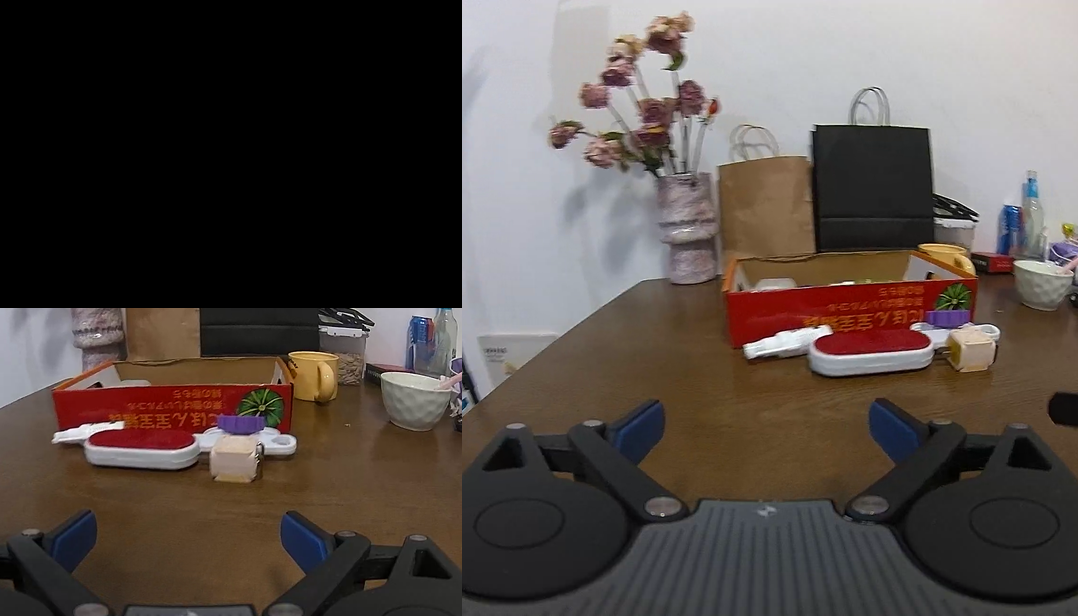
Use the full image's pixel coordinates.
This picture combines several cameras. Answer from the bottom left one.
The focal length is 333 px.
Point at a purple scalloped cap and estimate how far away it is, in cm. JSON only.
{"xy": [241, 424], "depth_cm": 37.0}
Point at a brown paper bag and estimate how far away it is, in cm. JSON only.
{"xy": [163, 316], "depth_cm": 75.2}
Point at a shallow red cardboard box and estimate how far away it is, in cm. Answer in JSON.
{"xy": [171, 408], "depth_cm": 42.1}
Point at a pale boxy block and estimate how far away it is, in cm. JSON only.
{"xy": [234, 461], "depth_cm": 31.2}
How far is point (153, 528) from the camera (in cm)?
25.8
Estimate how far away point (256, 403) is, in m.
0.40
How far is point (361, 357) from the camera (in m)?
0.63
